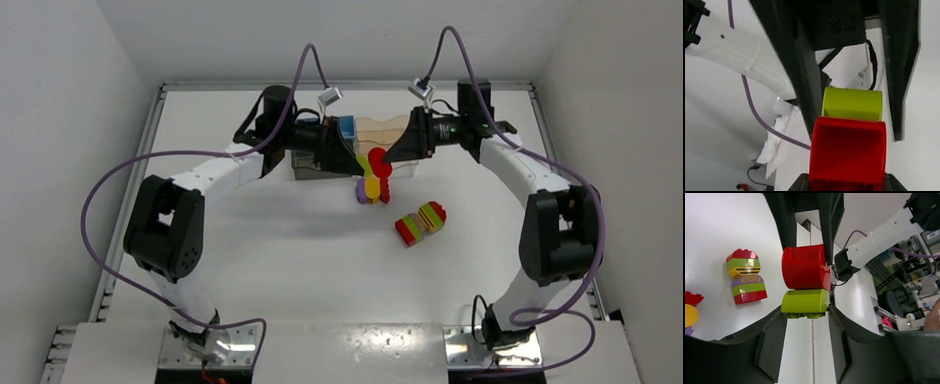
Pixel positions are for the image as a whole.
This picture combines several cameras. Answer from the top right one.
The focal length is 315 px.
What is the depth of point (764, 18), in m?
0.16
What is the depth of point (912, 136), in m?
0.52
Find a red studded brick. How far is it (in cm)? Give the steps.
Pixel: (847, 175)
Endpoints: (809, 172), (884, 179)
Size in pixels = √((884 - 809)² + (179 - 172)²) = 75 px
Actual size ≈ 3.2 cm
Distance = focal length × actual size / size in pixels = 315 × 3.2 / 75 = 13.4 cm
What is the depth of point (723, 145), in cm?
143.7
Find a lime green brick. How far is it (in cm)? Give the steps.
Pixel: (852, 103)
Endpoints: (823, 101), (882, 106)
Size in pixels = √((882 - 823)² + (106 - 101)²) = 59 px
Actual size ≈ 3.1 cm
Distance = focal length × actual size / size in pixels = 315 × 3.1 / 59 = 16.6 cm
